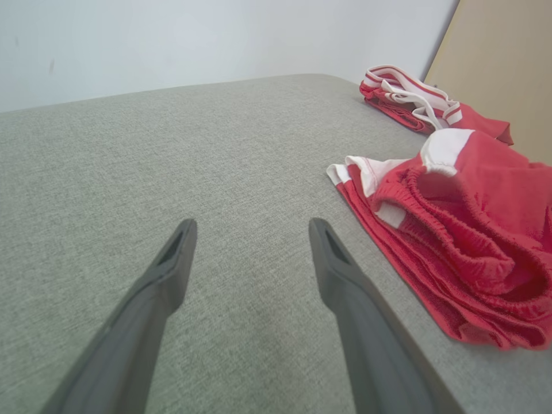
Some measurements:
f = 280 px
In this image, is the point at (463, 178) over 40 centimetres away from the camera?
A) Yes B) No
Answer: B)
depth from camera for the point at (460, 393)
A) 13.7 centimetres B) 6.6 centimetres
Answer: A)
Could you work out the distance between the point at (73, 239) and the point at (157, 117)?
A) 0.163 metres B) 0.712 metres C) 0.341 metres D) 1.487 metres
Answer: A)
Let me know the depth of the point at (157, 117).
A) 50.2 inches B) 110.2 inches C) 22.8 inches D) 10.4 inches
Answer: D)
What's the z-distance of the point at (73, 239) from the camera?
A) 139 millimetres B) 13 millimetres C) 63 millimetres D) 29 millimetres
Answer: A)
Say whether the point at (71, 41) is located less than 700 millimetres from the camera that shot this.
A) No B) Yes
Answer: B)
